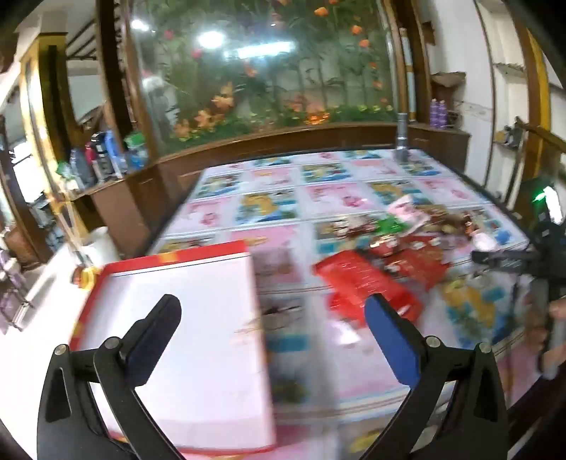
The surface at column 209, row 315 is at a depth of 0.240 m.
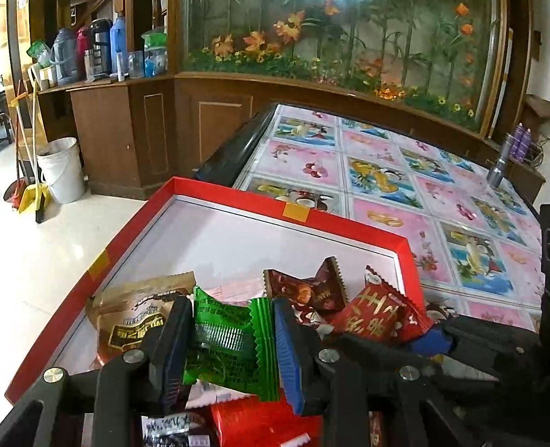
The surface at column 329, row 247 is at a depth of 0.278 m.
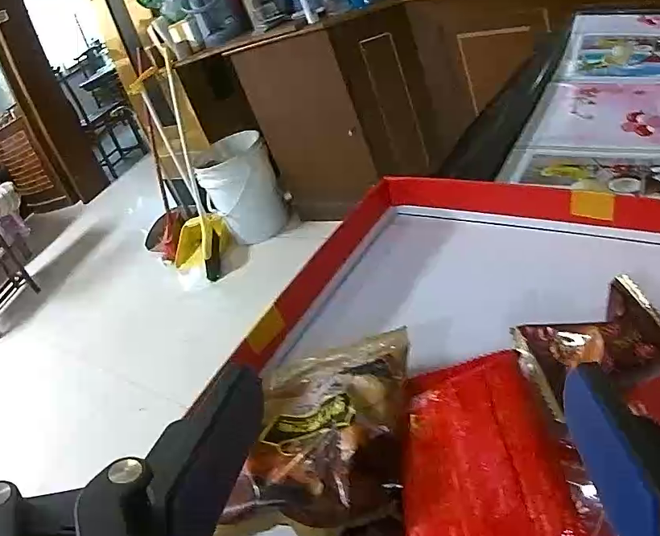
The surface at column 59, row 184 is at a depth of 3.395 m.
